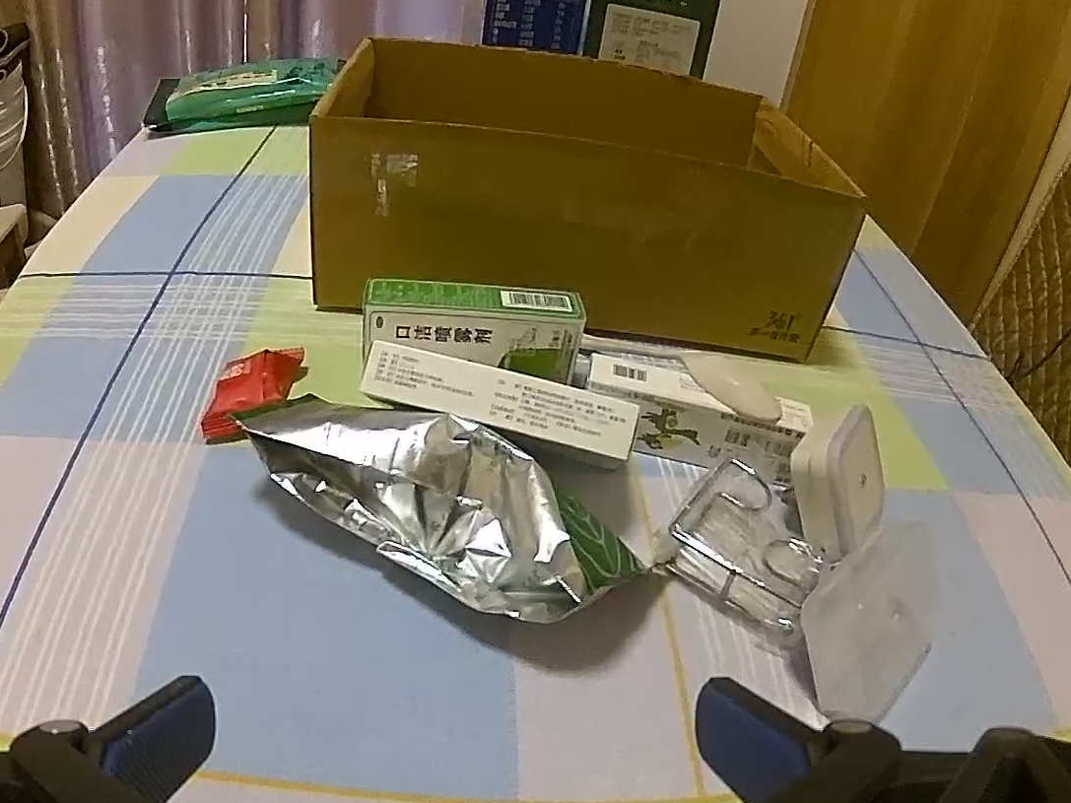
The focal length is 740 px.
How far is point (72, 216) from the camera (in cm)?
50.8
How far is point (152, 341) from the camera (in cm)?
40.1
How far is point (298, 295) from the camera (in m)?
0.445
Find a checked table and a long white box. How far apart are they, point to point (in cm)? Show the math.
Checked table: at (1, 487), depth ≈ 31.7 cm
Long white box: at (499, 398), depth ≈ 31.9 cm
Offset in the image plane ≈ 24.9 cm
Depth offset = 31.9 - 31.7 = 0.2 cm
Distance = sqrt(offset in the image plane^2 + depth offset^2) = sqrt(24.9^2 + 0.2^2) = 24.9 cm
